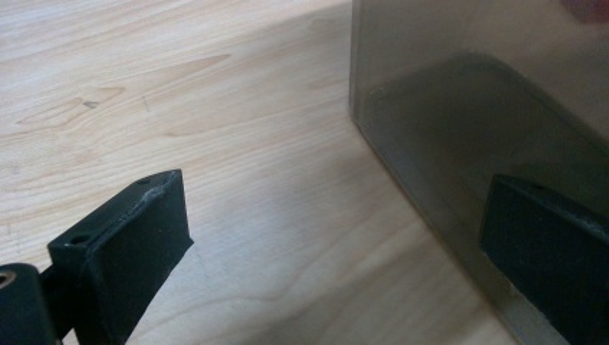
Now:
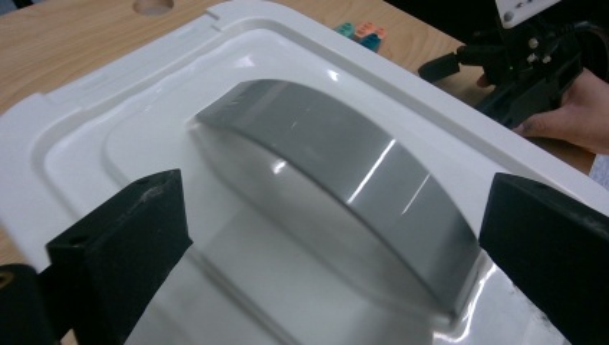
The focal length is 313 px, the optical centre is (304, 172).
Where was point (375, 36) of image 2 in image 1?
out of view
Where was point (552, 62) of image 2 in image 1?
out of view
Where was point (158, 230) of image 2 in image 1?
on the gripper
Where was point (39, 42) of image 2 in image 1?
out of view
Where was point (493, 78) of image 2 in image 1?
out of view
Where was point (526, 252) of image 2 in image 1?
on the gripper
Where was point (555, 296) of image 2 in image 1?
on the gripper
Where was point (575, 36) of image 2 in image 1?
out of view
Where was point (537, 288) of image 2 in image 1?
on the gripper
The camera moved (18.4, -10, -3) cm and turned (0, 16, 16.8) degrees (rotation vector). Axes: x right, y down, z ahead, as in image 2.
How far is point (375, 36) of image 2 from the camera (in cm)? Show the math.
Match in image 1: out of view, so can't triangulate
Depth by eye ≈ 36.9 cm
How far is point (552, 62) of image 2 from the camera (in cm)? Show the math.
Match in image 1: out of view, so can't triangulate
Depth by eye ≈ 26.1 cm
